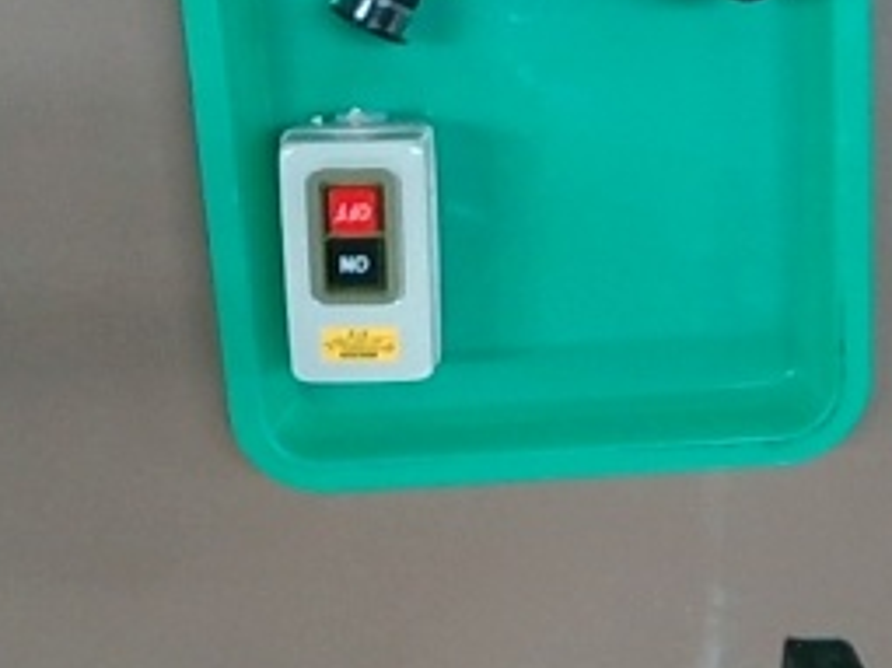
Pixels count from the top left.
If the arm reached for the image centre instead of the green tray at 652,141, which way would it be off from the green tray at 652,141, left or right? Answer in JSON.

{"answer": "left"}

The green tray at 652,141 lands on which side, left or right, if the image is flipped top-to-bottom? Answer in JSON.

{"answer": "right"}

